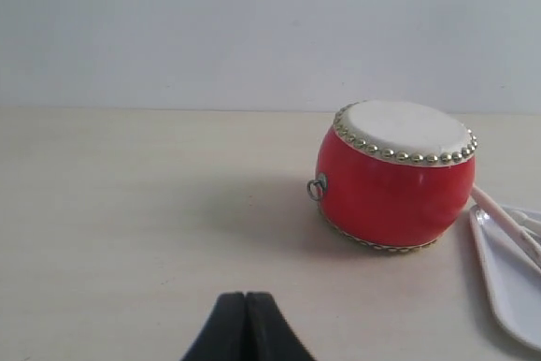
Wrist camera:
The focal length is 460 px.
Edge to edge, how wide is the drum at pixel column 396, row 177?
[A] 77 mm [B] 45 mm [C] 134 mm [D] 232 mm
[C]
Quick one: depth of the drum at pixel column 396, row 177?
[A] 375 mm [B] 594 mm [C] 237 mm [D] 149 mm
[A]
